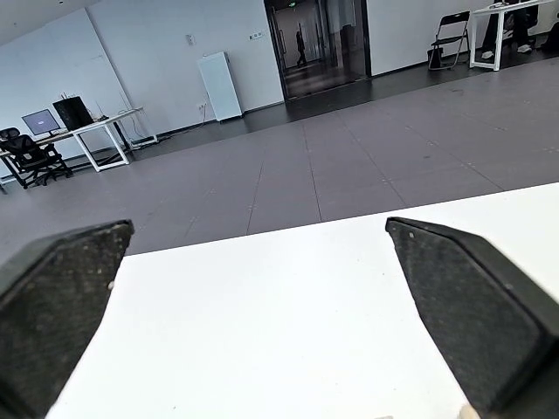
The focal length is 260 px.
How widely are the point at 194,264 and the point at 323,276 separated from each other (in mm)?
183

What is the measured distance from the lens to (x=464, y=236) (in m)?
0.067

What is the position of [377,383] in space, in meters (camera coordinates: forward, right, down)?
(0.193, 0.077, 0.122)

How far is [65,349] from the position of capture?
2.56 inches

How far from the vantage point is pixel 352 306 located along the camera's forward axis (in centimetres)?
25.1

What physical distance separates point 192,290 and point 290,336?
0.145m

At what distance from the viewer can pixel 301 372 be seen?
0.701 ft

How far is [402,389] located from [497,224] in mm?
218

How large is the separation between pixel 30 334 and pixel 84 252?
24 mm

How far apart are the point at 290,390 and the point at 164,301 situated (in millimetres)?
190

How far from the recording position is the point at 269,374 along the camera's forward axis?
0.719 feet

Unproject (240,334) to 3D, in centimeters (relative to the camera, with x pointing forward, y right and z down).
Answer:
(25.8, -3.1, 11.5)

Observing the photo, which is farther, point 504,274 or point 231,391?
point 231,391

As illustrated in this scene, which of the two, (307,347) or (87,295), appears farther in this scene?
(307,347)

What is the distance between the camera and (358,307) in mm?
248

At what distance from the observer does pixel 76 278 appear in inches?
2.76

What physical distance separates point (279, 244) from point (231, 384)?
173mm

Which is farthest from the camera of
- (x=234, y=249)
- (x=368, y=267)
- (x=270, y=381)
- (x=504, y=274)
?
(x=234, y=249)

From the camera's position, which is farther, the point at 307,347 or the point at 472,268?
the point at 307,347

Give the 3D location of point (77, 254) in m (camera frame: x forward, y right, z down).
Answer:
(0.071, -0.052, 0.010)

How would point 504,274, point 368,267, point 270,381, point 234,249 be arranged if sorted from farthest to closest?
point 234,249 > point 368,267 > point 270,381 > point 504,274

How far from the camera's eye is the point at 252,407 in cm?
20.3

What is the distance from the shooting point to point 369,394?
18.9cm
